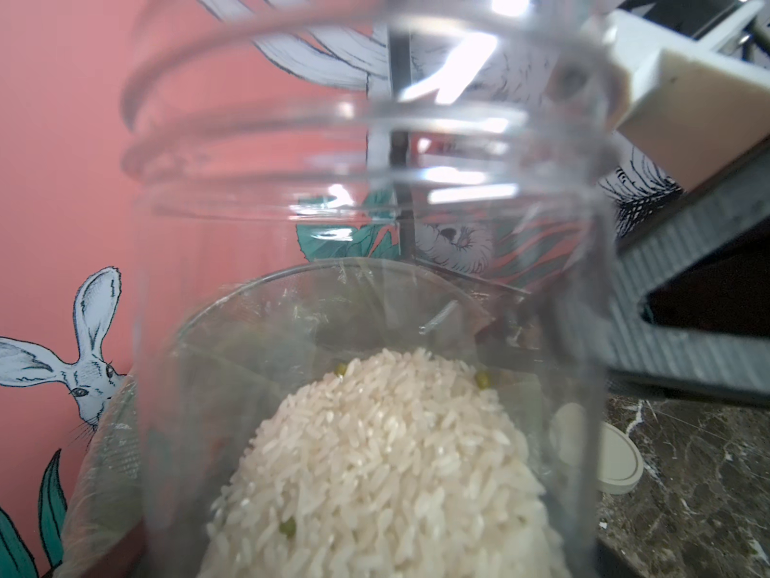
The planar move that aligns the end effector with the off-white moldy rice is 0.6 cm right and 2.9 cm up.
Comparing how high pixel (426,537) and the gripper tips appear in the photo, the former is lower.
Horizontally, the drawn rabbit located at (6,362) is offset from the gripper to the left.
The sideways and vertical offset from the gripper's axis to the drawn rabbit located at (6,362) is 36.7 cm left and 13.7 cm down.
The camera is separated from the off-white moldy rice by 6.5 cm.
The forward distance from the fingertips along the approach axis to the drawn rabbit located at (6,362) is 20.4 cm.
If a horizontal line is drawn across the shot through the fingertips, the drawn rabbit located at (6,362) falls above it.
